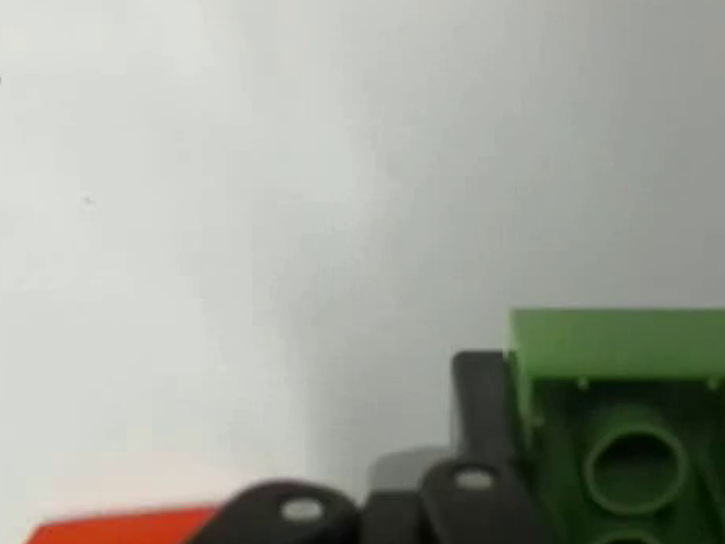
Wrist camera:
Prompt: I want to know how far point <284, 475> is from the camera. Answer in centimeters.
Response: Looks like 27.4 centimeters.

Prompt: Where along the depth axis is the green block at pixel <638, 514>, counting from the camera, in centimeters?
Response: 15.4 centimeters or so.

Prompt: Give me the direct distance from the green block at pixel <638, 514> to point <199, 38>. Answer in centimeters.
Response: ~13.1 centimeters

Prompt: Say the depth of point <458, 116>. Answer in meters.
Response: The camera is 0.229 meters from point <458, 116>.

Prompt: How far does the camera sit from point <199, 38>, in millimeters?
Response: 232 millimeters or so.

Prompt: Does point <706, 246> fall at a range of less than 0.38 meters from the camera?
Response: yes

